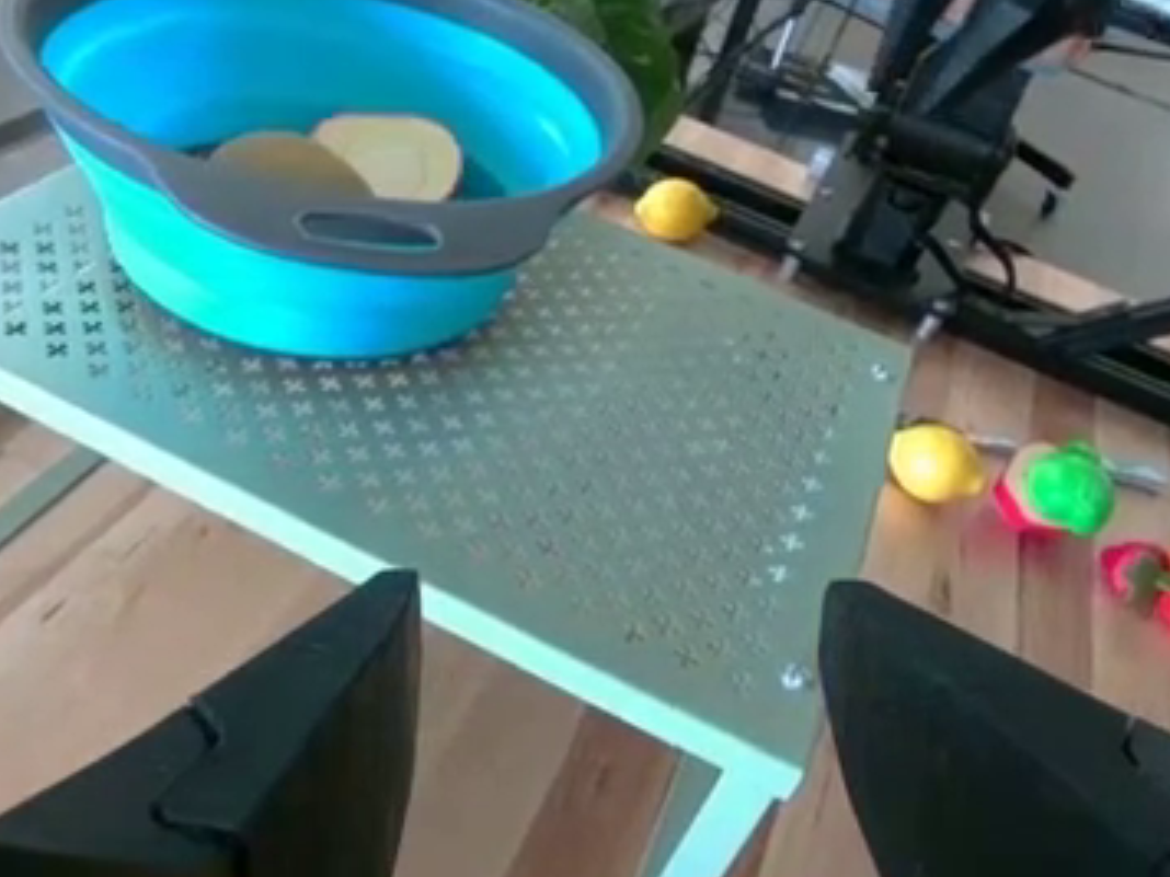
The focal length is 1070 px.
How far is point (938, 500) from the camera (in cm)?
60.1
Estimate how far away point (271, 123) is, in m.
0.41
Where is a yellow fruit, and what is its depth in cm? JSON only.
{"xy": [672, 211], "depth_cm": 74.6}
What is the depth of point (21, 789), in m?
0.38
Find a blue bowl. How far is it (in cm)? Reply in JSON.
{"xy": [192, 37], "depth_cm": 39.1}
